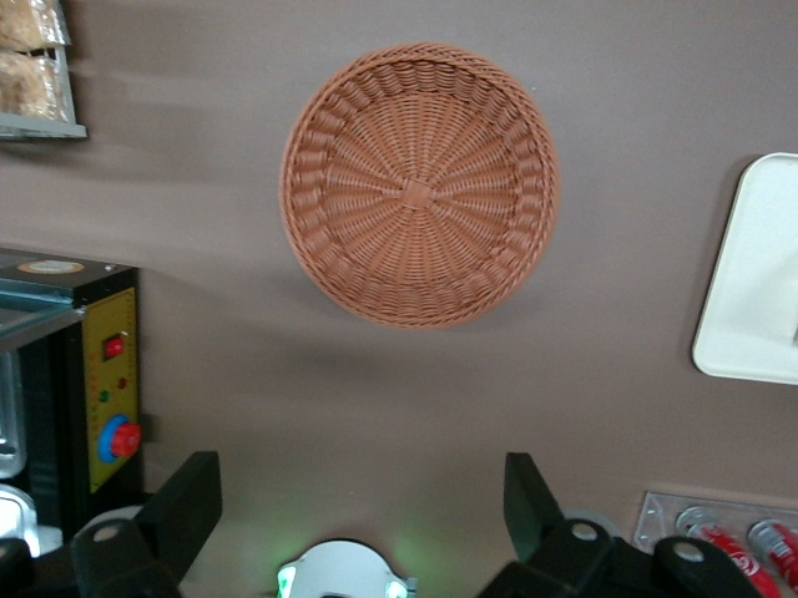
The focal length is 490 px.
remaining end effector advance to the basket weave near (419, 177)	41cm
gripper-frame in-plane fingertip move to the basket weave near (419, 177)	right: 3cm; up: 13cm
